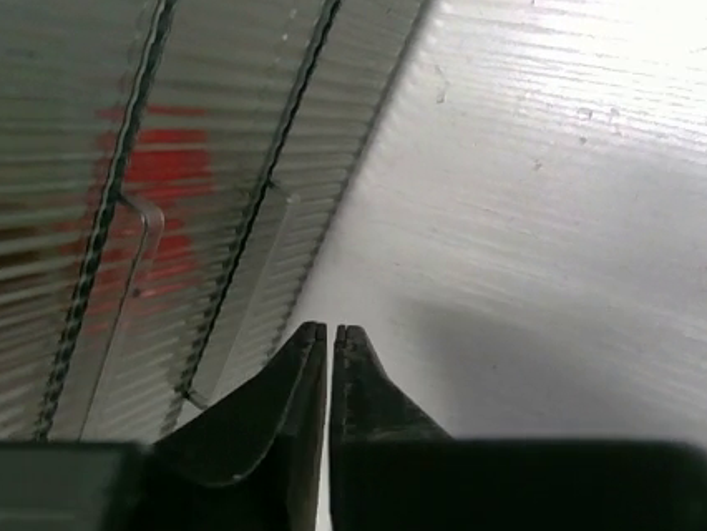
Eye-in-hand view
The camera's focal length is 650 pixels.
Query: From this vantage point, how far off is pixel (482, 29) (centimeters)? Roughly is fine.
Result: The camera is 19 centimeters from pixel (482, 29).
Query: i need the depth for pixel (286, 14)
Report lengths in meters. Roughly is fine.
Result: The depth is 0.13 meters.
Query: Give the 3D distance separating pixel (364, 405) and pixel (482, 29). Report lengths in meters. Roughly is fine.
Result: Somewhere around 0.13 meters.
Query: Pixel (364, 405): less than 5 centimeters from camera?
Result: No.
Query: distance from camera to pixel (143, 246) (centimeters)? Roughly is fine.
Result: It's about 13 centimeters away.
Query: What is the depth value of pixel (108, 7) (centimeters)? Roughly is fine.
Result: It's roughly 9 centimeters from the lens.
